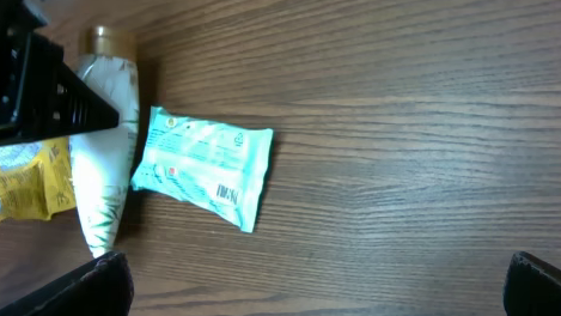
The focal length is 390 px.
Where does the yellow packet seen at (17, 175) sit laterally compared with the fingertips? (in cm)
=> Left: 31.3 cm.
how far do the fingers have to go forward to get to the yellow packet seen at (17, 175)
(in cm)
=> Roughly 27.2 cm.
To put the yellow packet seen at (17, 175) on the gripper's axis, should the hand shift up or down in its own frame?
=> Down.
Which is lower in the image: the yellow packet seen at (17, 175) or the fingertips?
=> The fingertips.
